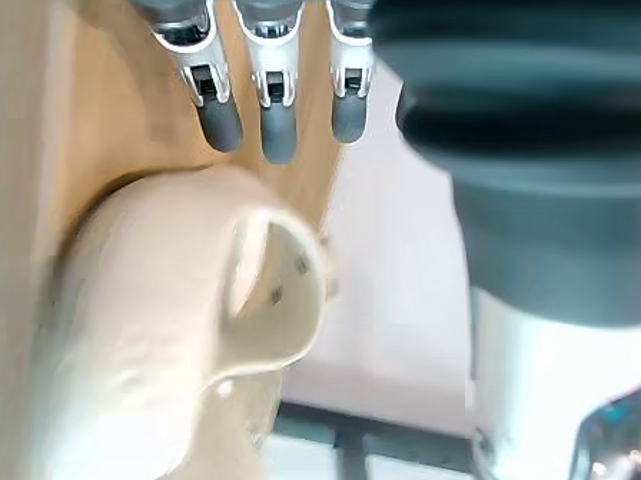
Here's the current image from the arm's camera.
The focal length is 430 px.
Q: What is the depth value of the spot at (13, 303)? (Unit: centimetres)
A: 9.2 centimeters.
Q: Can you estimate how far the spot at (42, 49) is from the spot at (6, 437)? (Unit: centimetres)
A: 9.3 centimeters.
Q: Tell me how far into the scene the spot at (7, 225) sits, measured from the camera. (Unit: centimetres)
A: 8.7 centimeters.
